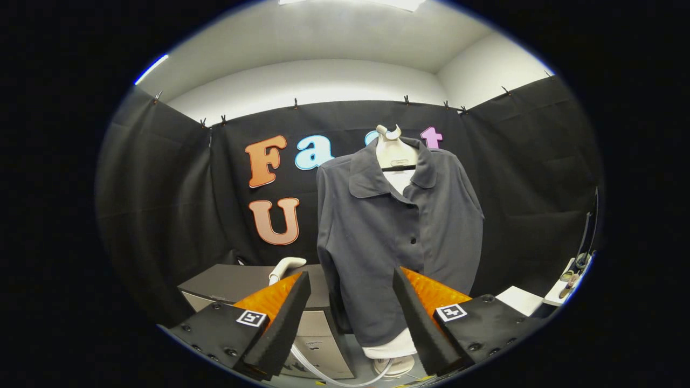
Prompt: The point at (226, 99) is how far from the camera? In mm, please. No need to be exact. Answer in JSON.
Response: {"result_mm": 1162}

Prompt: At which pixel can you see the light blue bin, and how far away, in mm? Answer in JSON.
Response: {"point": null, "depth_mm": null}

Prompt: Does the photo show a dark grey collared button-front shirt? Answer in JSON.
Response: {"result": true}

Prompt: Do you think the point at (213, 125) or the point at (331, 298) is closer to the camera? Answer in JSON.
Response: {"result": "point at (331, 298)"}

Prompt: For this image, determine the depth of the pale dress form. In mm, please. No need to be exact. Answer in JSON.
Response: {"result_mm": 455}

